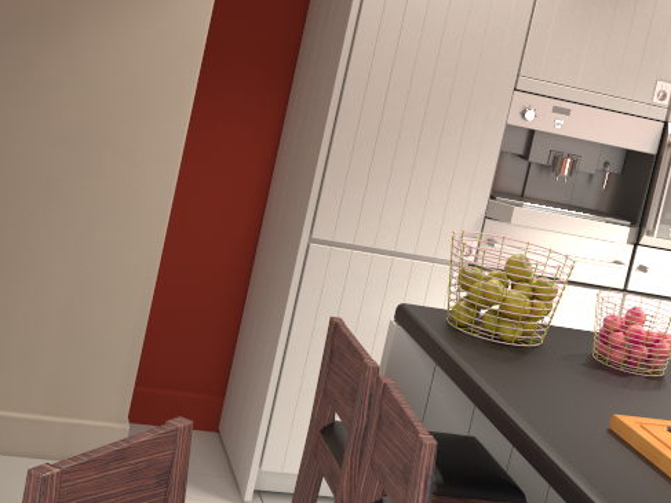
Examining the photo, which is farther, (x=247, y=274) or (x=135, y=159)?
(x=247, y=274)

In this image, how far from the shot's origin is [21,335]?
14.6 ft

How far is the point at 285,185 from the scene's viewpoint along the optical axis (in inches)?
184

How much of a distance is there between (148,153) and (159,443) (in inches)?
95.5

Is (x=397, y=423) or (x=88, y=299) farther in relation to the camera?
(x=88, y=299)

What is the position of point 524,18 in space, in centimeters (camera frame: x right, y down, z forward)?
(67, -83, 427)

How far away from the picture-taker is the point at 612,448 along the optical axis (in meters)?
2.47

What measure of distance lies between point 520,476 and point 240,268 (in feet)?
5.99

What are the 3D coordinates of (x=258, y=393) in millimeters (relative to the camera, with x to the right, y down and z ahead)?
(-274, 509, 4522)

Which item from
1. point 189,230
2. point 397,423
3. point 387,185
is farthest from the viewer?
point 189,230

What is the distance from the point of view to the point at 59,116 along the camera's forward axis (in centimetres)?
430

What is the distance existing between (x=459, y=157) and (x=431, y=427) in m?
1.22

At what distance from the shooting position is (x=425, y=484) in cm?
233

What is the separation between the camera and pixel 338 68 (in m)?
4.17

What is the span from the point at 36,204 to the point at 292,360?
104 centimetres

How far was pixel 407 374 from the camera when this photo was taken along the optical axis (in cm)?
340

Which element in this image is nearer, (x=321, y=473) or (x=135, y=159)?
(x=321, y=473)

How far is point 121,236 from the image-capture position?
175 inches

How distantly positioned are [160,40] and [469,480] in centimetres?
211

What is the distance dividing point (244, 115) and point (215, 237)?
0.51 meters

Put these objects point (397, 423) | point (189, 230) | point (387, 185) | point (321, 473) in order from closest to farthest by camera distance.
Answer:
point (397, 423) → point (321, 473) → point (387, 185) → point (189, 230)

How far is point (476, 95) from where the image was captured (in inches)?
169

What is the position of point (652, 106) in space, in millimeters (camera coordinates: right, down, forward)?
(1181, -537, 4456)
